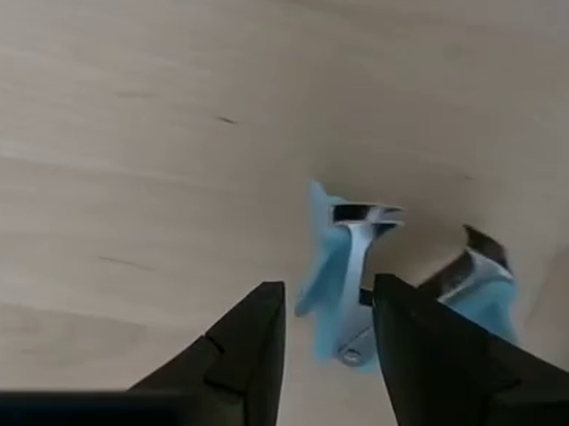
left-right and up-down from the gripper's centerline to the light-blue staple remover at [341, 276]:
0.3cm right and 0.5cm up
